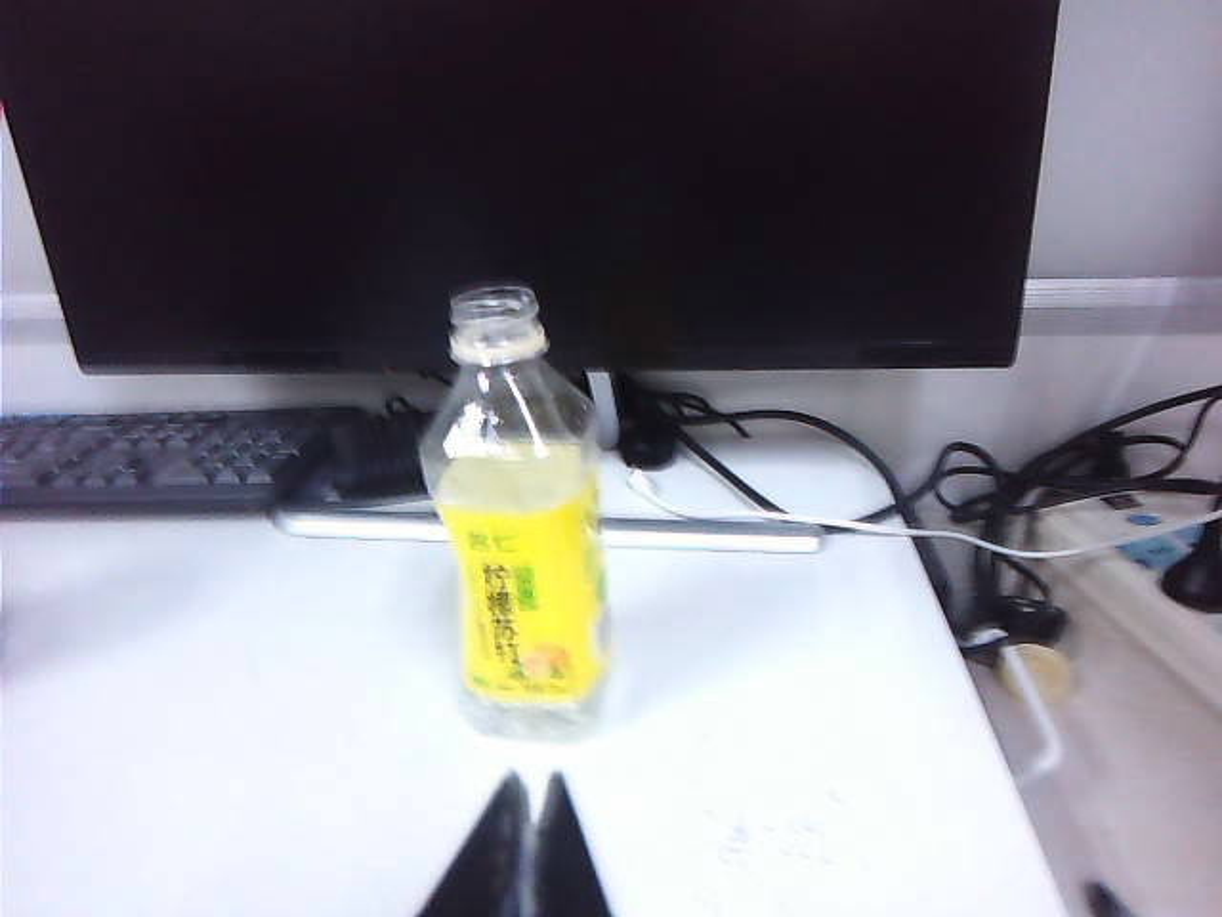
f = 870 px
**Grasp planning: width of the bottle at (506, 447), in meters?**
Approximately 0.053 m.

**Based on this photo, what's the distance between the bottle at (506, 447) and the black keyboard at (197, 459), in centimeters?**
Around 33.8 cm.

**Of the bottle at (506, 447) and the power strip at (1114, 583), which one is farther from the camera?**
Farther: the power strip

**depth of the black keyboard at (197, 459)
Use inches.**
Somewhere near 21.3 in.

